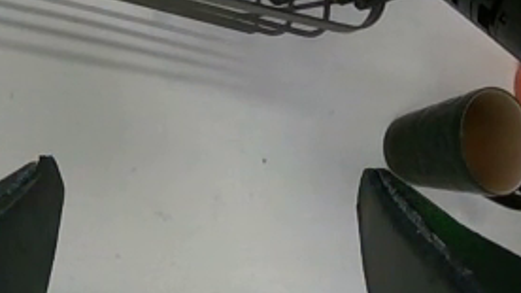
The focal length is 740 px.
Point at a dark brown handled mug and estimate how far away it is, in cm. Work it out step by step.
Position in the image: (452, 131)
Edges: (456, 189), (481, 90)
Size in pixels = sqrt((481 - 456)**2 + (189 - 90)**2) = 102 px
Actual size ~ 6.5 cm
Depth = focal length * actual size / size in pixels = 740 * 6.5 / 102 = 47.2 cm
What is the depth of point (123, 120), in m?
0.421
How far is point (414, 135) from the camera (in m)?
0.489
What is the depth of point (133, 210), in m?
0.416
